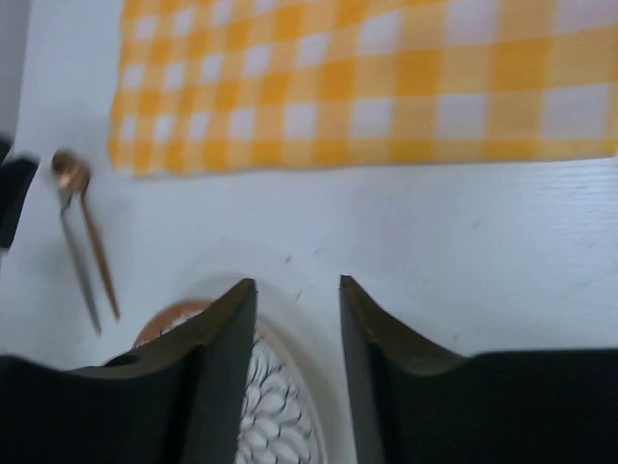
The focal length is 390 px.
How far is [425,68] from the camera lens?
0.227 m

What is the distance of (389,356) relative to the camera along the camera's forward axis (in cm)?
7.3

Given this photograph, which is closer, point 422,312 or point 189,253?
point 422,312

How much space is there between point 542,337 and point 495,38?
0.521ft

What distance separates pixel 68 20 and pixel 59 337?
0.415 meters

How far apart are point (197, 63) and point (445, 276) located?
0.275 meters

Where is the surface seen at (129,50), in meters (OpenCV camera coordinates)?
(-0.195, -0.197, 0.420)

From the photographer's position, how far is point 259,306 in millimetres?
296

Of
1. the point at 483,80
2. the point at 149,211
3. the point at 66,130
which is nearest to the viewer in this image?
the point at 483,80

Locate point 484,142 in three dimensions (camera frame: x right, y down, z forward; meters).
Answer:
(0.098, -0.050, 0.215)

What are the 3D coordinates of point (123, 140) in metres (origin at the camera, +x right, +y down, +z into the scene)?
(-0.197, -0.097, 0.410)

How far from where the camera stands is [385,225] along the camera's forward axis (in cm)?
24.6

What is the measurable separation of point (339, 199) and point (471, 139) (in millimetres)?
90

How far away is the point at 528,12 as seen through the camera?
198 mm

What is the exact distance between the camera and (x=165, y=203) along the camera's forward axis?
0.369 m

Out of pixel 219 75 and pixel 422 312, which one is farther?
pixel 219 75

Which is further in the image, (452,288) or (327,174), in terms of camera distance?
(327,174)

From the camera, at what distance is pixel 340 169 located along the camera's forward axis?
266 millimetres

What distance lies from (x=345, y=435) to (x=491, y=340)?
0.368 feet

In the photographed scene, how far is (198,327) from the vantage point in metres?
0.095

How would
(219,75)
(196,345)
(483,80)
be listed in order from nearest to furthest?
1. (196,345)
2. (483,80)
3. (219,75)

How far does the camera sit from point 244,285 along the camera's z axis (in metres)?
0.133

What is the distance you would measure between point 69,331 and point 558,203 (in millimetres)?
496
